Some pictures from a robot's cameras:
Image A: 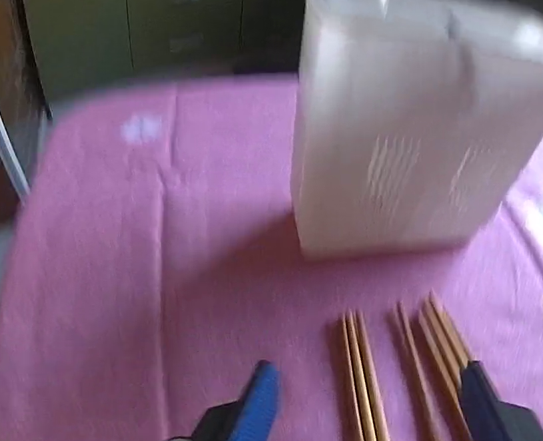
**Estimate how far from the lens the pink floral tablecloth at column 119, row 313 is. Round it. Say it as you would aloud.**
twenty-four centimetres

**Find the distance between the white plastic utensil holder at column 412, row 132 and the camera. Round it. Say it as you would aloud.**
nineteen centimetres

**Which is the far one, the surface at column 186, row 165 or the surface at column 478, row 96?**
the surface at column 186, row 165

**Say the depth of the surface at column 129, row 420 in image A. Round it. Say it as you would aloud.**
twenty centimetres

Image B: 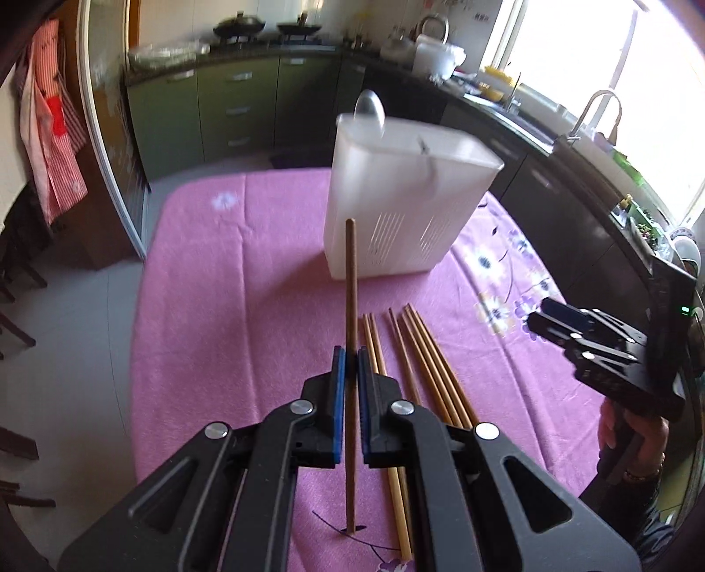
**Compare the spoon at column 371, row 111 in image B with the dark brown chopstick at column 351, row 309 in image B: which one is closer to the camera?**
the dark brown chopstick

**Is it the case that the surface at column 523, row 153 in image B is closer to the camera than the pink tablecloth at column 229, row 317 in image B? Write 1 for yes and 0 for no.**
0

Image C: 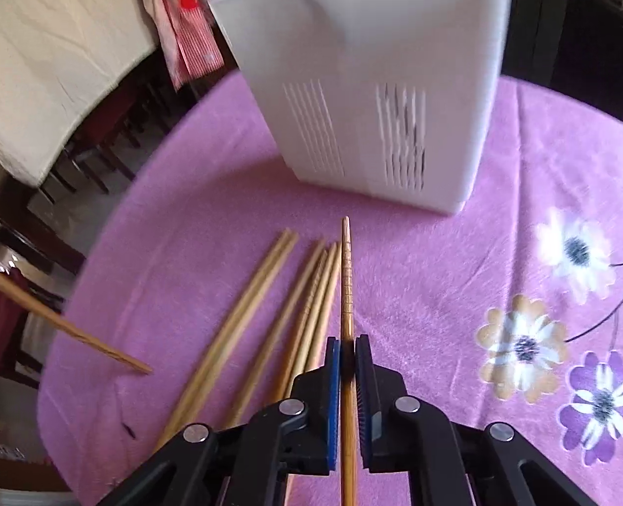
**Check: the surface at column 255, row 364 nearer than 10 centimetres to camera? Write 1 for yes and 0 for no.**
0

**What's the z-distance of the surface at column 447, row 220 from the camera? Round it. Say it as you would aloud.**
nineteen centimetres

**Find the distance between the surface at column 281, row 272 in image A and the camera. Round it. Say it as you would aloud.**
twenty-six centimetres

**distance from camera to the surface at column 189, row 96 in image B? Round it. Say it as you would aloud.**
ninety-nine centimetres

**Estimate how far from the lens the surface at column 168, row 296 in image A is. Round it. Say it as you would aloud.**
twenty-five centimetres

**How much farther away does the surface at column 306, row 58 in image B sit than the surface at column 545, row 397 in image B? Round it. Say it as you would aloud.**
eighty-eight centimetres

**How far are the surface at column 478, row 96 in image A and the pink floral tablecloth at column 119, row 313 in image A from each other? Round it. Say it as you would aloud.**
twenty-three centimetres

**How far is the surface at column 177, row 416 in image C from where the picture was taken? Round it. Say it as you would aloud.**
seventeen centimetres

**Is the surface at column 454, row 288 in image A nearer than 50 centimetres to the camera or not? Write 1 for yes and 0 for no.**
1

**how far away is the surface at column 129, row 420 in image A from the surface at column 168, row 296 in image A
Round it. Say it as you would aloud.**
eight centimetres

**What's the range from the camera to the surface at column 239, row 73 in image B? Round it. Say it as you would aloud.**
one hundred three centimetres

